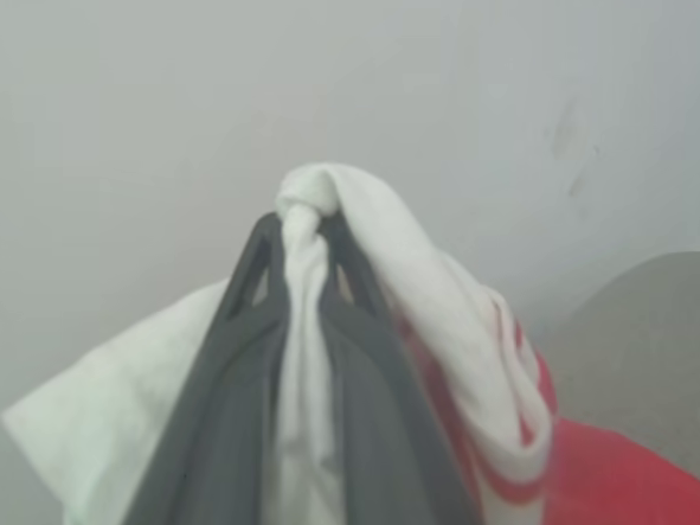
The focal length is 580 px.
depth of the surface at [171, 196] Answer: About 17.6 in
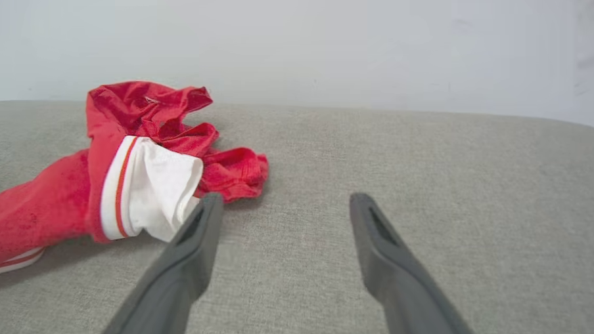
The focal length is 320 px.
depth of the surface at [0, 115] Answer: About 17.6 in
